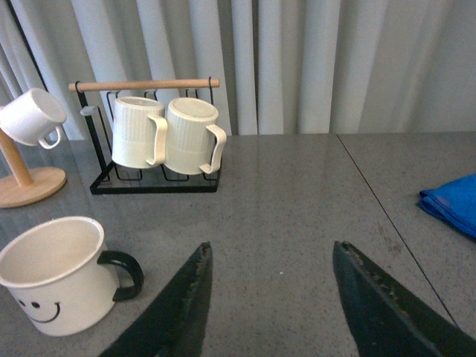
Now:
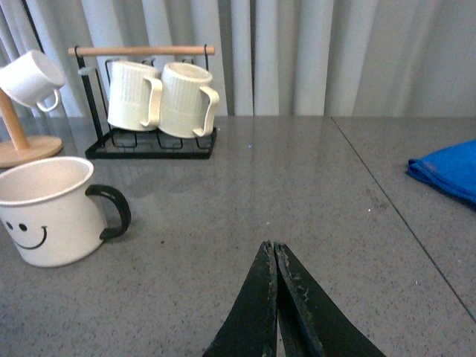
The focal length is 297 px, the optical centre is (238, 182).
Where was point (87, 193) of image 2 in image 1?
[99, 262]
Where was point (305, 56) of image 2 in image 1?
[309, 74]
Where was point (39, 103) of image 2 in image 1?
[41, 141]
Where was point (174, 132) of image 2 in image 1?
[180, 169]
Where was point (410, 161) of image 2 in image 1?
[421, 193]
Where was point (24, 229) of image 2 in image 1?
[37, 306]
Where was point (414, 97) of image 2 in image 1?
[421, 111]
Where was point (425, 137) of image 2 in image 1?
[434, 158]
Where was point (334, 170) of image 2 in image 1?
[344, 203]
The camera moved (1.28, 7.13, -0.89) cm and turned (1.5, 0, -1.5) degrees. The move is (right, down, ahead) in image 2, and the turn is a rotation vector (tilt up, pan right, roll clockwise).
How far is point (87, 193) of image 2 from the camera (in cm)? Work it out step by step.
In image 1: (99, 262)
Lens distortion: small
With the camera's turn undone = (99, 262) rotated by (-1.5, 0, 1.5) degrees = (96, 267)
Disparity in y = 267 - 193 = 74 px
Pixels from centre = 267 - 182 = 85 px
Depth = (focal length × move down - pixels from centre × move ahead) / disparity = (297 × 7.13 - 85 × (-0.89)) / 74 = (2117.61 - (-75.65)) / 74 = 2193.26 / 74 = 29.6 cm
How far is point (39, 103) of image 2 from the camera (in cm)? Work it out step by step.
In image 1: (41, 141)
Lens distortion: small
With the camera's turn undone = (41, 141) rotated by (-1.5, 0, 1.5) degrees = (43, 144)
Disparity in y = 144 - 103 = 41 px
Pixels from centre = 144 - 182 = -38 px
Depth = (focal length × move down - pixels from centre × move ahead) / disparity = (297 × 7.13 - (-38) × (-0.89)) / 41 = (2117.61 - 33.82) / 41 = 2083.79 / 41 = 50.8 cm
